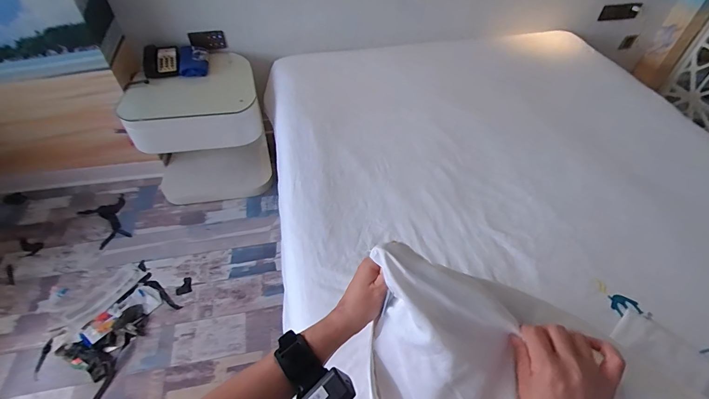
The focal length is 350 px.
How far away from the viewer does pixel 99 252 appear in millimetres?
1621

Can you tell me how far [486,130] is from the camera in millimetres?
1468

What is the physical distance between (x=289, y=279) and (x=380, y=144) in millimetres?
623

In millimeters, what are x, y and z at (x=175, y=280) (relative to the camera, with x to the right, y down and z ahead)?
(-789, 356, 1533)

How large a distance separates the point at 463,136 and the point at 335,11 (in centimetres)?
101.7

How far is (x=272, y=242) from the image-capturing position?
1.679 m

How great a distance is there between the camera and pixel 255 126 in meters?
1.638

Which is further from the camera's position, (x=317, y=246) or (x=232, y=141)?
(x=232, y=141)

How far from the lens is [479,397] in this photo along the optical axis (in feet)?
1.066

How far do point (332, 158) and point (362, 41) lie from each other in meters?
1.041

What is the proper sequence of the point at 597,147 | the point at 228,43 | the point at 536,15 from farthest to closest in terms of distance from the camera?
the point at 536,15 > the point at 228,43 > the point at 597,147

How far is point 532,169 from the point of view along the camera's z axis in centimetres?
129.1

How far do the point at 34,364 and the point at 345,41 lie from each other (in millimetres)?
2022

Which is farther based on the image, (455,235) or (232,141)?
(232,141)

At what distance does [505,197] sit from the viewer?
1.186m

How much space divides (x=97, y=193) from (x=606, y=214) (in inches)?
89.85

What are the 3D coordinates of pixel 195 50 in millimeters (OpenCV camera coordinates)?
(-760, -711, 1663)

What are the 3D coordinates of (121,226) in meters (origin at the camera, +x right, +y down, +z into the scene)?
(-1.134, 0.130, 1.693)

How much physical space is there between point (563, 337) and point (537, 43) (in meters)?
2.074

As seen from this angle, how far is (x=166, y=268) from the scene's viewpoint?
158.0cm

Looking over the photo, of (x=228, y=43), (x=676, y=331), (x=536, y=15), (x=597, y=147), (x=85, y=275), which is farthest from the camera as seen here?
(x=536, y=15)

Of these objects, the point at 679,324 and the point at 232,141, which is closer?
the point at 679,324

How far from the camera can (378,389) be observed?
0.415m
